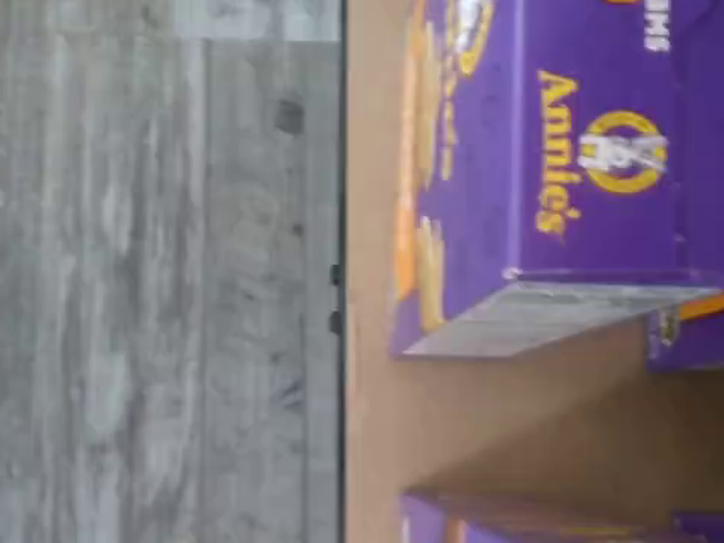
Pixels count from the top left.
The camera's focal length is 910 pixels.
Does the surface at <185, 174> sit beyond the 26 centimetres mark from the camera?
yes

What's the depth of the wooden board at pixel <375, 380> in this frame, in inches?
14.2 inches

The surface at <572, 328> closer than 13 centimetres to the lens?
no

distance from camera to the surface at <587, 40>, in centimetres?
17.4 centimetres

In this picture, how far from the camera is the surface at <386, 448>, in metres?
0.356 metres

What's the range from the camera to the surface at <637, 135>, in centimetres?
17.2 centimetres

